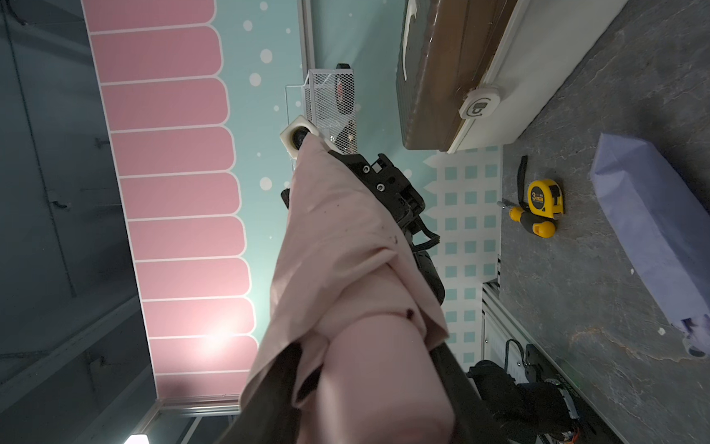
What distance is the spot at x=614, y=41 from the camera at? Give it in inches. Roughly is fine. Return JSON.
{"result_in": 12}
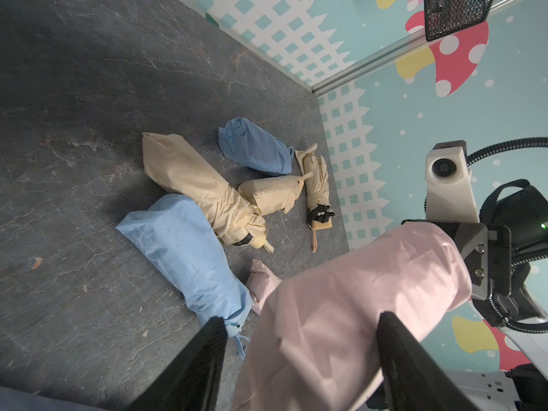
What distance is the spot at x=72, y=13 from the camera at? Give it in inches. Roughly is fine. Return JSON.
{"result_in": 10}
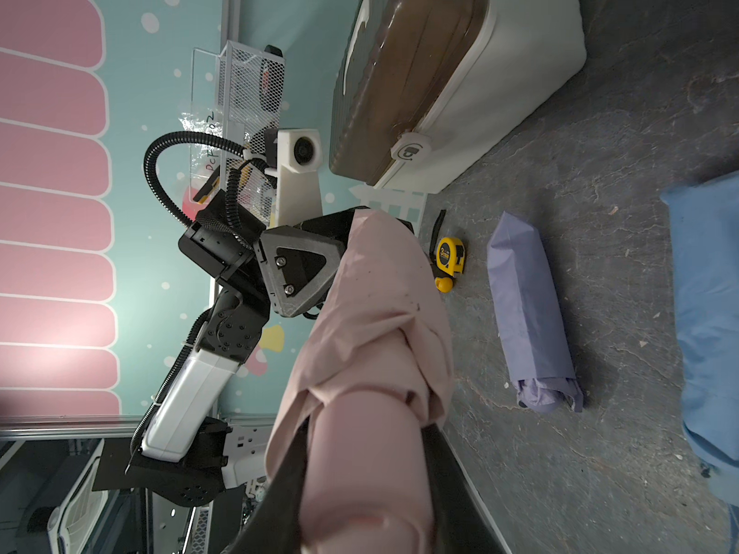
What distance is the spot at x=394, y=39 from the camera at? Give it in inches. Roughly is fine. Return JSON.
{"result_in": 12}
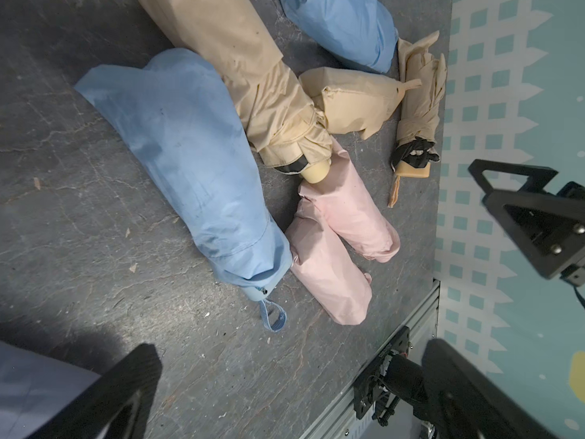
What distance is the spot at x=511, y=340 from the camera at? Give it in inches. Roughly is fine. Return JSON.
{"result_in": 25}
